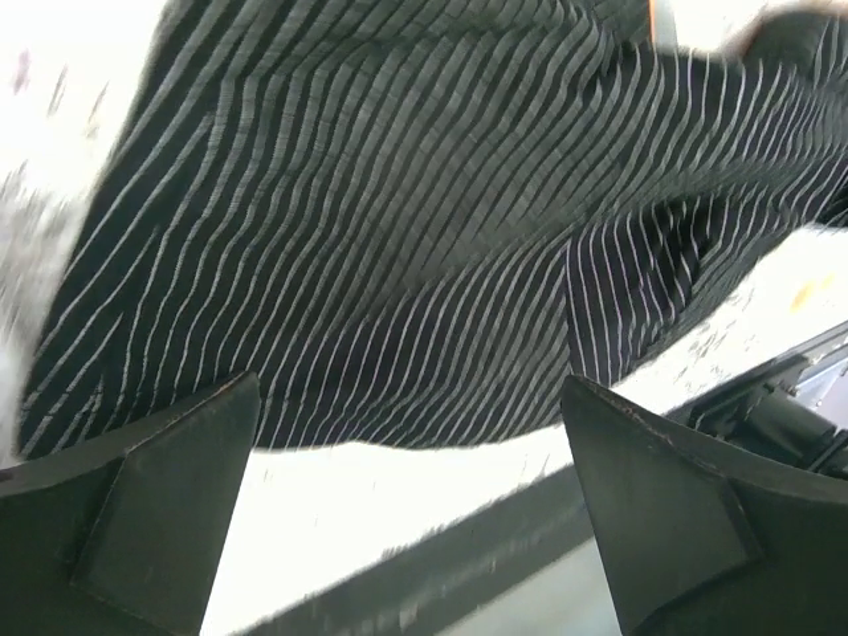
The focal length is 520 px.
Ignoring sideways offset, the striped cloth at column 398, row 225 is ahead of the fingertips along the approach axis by 1.4 in.
